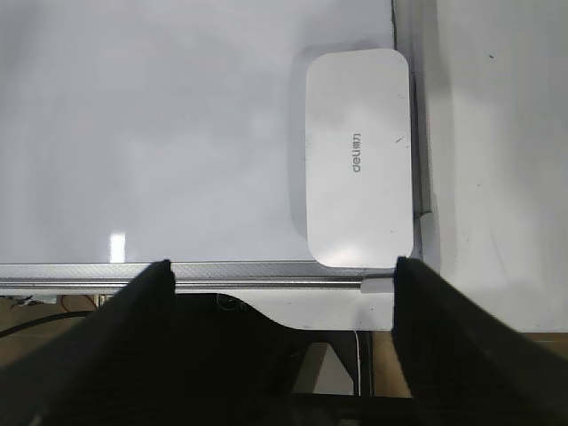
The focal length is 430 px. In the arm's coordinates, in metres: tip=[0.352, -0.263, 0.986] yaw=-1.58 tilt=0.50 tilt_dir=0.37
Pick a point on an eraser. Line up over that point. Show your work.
Eraser: pixel (359, 160)
Going straight down, the gripper lands at: (326, 247)
Error right in the picture ≈ 0.022 m
Error up in the picture ≈ 0.052 m
Picture right, in the arm's axes = (cos(yaw), sin(yaw)) = (cos(-1.58), sin(-1.58)) = (-0.009, -1.000)
Picture up, in the arm's axes = (-sin(yaw), cos(yaw)) = (1.000, -0.009)
Move = error right * picture right + error up * picture up = 0.022 * (-0.009, -1.000) + 0.052 * (1.000, -0.009) = (0.052, -0.022) m
Target = tip + move = (0.352, -0.263) + (0.052, -0.022) = (0.404, -0.285) m
Length of the move = sqrt(0.052^2 + (-0.022)^2) = 0.056 m
Lined up before moving (within 0.02 m)? 0.056 >= 0.02, so no
